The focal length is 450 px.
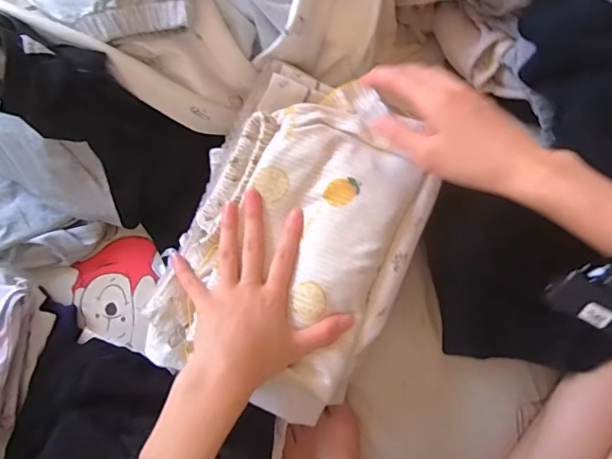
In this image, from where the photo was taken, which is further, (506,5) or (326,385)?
(506,5)

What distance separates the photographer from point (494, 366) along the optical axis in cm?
49.3

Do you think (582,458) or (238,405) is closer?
(238,405)

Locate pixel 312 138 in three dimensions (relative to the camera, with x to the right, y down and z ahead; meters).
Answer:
(0.006, -0.081, 0.402)

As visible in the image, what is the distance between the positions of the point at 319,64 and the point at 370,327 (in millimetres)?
266

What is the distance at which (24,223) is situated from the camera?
467mm

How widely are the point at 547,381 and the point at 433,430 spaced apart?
0.133m

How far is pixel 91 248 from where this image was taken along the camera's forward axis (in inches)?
19.47

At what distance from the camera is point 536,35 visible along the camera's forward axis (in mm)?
447

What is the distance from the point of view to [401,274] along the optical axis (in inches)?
15.91

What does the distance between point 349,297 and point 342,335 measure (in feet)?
0.106

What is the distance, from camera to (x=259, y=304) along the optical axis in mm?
366

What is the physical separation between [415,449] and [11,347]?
1.369 ft

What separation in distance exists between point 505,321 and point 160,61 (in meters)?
0.418

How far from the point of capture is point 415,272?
19.55 inches

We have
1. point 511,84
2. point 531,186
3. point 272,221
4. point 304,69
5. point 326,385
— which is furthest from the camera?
point 511,84

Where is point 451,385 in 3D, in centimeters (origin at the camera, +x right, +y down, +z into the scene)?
(15.8, 16.9, 49.2)

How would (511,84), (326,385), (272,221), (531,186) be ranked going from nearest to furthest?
(531,186) → (326,385) → (272,221) → (511,84)

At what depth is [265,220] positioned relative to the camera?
0.404 meters

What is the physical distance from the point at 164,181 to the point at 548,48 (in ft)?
1.372

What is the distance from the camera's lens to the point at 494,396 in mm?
491

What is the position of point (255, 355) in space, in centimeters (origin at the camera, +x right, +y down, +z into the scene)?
(-3.7, 9.2, 33.2)

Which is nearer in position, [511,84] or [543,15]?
[543,15]
